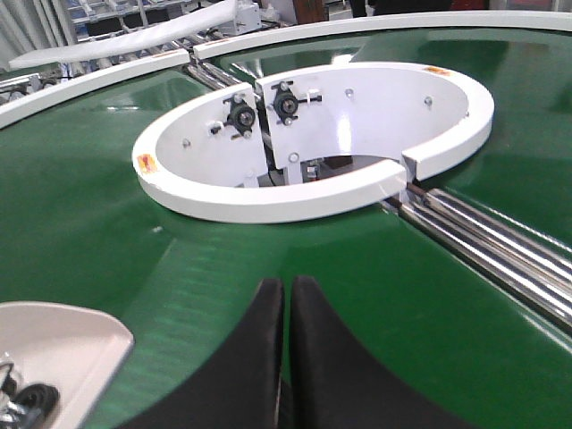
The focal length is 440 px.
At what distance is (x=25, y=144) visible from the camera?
1006 millimetres

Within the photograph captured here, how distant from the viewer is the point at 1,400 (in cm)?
40.2

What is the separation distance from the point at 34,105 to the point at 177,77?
1.288 ft

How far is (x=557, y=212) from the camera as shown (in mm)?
535

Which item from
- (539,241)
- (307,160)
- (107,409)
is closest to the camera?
(107,409)

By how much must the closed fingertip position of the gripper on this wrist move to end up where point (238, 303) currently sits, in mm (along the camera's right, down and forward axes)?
(-50, 82, 354)

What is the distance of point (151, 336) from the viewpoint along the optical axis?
0.454 m

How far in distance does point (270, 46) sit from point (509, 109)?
3.059 ft

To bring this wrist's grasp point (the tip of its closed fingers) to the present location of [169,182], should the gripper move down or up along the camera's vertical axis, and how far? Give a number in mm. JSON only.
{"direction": "up", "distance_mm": 55}

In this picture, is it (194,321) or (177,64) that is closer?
(194,321)

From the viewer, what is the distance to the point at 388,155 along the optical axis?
1.082 meters

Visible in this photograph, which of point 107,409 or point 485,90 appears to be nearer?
point 107,409

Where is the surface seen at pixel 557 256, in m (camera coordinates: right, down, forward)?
(0.287, 0.060, 0.470)

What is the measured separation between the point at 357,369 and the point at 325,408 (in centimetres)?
1.5

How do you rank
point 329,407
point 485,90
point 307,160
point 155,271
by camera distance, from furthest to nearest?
point 307,160
point 485,90
point 155,271
point 329,407

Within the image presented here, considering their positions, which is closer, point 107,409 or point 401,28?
point 107,409

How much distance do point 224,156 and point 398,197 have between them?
1.706ft

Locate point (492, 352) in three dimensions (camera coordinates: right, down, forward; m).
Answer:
(0.176, 0.130, 0.378)

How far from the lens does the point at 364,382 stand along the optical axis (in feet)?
0.243

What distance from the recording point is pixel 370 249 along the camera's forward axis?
51.8 cm

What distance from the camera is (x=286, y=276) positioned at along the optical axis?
0.499m

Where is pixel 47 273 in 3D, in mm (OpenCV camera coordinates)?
(-304, 96, 572)

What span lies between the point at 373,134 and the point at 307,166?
7.78 inches

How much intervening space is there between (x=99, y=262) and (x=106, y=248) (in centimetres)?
2.7

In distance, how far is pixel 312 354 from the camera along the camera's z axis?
3.36 inches

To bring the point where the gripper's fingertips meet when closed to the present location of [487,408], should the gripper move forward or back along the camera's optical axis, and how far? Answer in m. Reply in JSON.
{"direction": "forward", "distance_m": 0.217}

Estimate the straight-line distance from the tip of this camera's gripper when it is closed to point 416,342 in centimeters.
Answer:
31.7
